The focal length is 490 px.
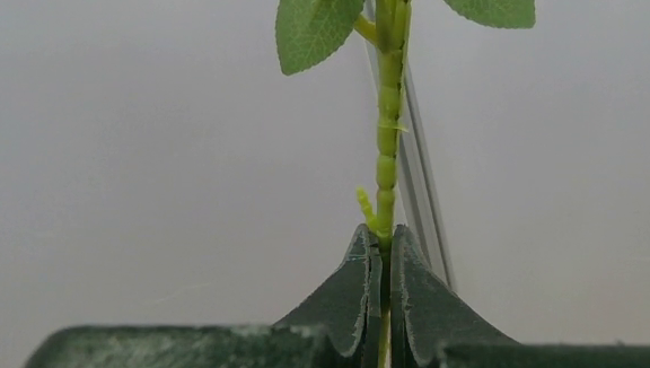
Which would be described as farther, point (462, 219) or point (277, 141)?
point (462, 219)

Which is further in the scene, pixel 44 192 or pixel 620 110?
pixel 620 110

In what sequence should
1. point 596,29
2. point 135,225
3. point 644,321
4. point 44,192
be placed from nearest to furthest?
point 44,192, point 135,225, point 596,29, point 644,321

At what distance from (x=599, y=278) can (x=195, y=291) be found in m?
0.381

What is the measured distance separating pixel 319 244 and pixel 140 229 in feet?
0.546

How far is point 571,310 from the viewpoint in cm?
49.1

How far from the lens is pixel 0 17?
0.945ft

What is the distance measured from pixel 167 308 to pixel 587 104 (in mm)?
390

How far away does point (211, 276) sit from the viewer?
0.371 metres

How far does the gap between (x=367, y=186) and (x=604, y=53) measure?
0.259 m

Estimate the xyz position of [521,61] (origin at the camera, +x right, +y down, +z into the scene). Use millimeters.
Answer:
(192, -120, 453)

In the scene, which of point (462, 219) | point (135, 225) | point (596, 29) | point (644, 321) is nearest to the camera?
point (135, 225)

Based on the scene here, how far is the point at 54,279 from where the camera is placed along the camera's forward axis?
0.981 feet

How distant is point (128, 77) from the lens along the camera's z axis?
1.102ft

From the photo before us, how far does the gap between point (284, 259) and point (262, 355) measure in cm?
39.2

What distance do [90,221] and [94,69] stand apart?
9.4cm

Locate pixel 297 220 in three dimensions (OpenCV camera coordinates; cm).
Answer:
(-2.3, 3.2, 43.5)

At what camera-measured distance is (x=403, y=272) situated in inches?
4.04

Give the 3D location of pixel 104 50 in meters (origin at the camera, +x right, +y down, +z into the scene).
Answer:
(-0.138, -0.085, 0.327)

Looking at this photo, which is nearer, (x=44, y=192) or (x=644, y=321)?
(x=44, y=192)

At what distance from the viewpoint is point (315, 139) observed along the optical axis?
18.02 inches

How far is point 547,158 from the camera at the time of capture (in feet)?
1.517

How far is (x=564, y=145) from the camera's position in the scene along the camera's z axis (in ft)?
1.467
